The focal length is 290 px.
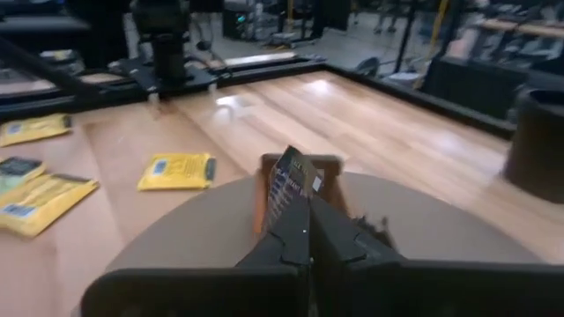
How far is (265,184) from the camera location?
23.4cm

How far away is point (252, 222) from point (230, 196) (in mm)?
42

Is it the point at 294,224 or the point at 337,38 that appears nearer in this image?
the point at 294,224

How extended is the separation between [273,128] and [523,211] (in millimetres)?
314

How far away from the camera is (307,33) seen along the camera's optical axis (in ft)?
16.563

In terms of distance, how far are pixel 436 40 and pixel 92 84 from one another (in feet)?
11.998

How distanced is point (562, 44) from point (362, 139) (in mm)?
2769

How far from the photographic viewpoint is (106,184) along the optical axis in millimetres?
296

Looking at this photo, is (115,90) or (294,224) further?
(115,90)

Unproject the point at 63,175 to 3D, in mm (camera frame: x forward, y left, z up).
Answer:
(297, 226, -16)

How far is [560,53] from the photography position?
2.138 meters

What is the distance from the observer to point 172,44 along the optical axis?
18.50 inches

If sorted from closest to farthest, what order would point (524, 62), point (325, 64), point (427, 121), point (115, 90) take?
1. point (115, 90)
2. point (427, 121)
3. point (325, 64)
4. point (524, 62)

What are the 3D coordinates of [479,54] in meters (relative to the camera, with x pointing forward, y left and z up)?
(2.363, -1.675, 0.887)

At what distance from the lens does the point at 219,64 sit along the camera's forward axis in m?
0.632

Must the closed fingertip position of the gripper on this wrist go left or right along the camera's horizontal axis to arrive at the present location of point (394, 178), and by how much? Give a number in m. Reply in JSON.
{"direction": "right", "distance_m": 0.126}

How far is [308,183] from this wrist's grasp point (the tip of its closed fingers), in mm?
21

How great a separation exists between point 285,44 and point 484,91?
11.454 ft

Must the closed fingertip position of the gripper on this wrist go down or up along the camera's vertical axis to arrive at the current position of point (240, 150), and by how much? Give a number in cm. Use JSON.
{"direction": "up", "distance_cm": 3.2}

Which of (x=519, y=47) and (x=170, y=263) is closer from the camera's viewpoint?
(x=170, y=263)

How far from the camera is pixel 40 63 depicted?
378 millimetres

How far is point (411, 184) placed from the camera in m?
0.331

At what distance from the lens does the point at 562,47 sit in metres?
2.145

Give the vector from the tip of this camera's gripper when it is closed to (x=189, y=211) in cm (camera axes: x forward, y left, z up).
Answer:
(15.9, 9.5, -3.0)

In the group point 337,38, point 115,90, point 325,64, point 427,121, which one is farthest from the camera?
point 337,38

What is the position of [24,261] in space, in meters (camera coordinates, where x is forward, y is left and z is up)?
(0.215, 0.194, -0.077)

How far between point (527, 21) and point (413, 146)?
279.5 cm
